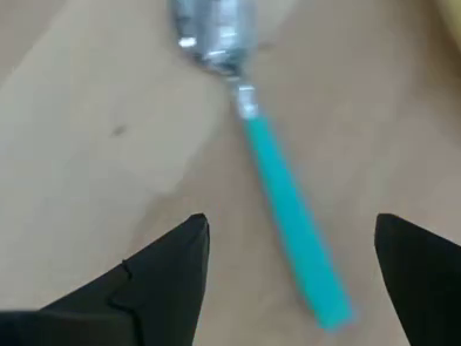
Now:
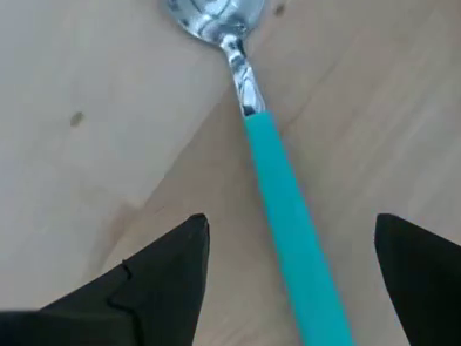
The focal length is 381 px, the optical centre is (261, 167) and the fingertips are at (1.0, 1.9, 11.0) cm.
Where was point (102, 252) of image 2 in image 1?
[142, 231]
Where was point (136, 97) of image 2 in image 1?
[163, 113]
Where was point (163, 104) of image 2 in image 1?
[183, 117]
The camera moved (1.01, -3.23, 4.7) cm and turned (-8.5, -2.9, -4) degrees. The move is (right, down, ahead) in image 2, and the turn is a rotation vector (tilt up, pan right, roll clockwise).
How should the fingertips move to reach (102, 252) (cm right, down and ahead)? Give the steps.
Match in image 1: (142, 231)
Lens distortion: small
Without the rotation = (142, 231) rotated by (8.5, 2.9, 4) degrees = (162, 166)
Disparity in y = 166 - 252 = -86 px
Pixels from centre = 166 - 167 = -1 px
Depth = (focal length × move down - pixels from centre × move ahead) / disparity = (381 × (-3.23) - (-1) × 4.7) / (-86) = (-1230.63 - (-4.7)) / (-86) = -1225.93 / (-86) = 14.3 cm
Right of the camera = (x - centre x) × depth / focal length = (102 - 261) × 14.3 / 381 = -6.0 cm
Down from the camera = (y - centre y) × depth / focal length = (252 - 167) × 14.3 / 381 = 3.2 cm
Offset = (right, down, depth) - fingertips = (-6.0, 3.2, 14.3) - (1.0, 1.9, 11.0) = (-7.0, 1.3, 3.3) cm
Between the fingers? no
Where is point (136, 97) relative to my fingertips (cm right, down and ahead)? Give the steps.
Match in image 1: (163, 113)
Lens distortion: small
Without the rotation = (163, 113) rotated by (8.5, 2.9, 4) degrees = (186, 48)
Disparity in x = 186 - 136 = 50 px
Pixels from centre = 186 - 261 = -75 px
Depth = (focal length × move right - pixels from centre × move ahead) / disparity = (381 × 1.01 - (-75) × 4.7) / 50 = (384.81 - (-352.5)) / 50 = 737.31 / 50 = 14.7 cm
Right of the camera = (x - centre x) × depth / focal length = (136 - 261) × 14.7 / 381 = -4.8 cm
Down from the camera = (y - centre y) × depth / focal length = (97 - 167) × 14.7 / 381 = -2.7 cm
Offset = (right, down, depth) - fingertips = (-4.8, -2.7, 14.7) - (1.0, 1.9, 11.0) = (-5.8, -4.6, 3.7) cm
Between the fingers? no
